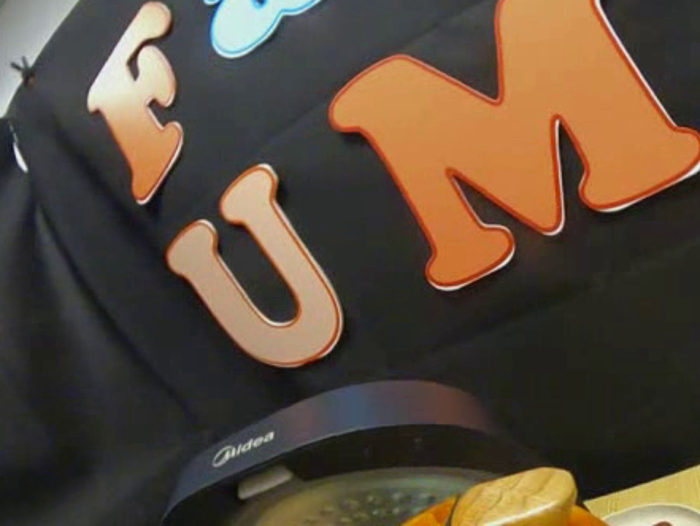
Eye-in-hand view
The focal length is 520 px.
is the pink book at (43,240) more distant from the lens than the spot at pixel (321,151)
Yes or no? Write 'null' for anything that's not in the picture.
null
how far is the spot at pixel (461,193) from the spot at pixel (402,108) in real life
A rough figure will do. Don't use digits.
Five inches.
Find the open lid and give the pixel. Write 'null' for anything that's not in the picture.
(329,498)
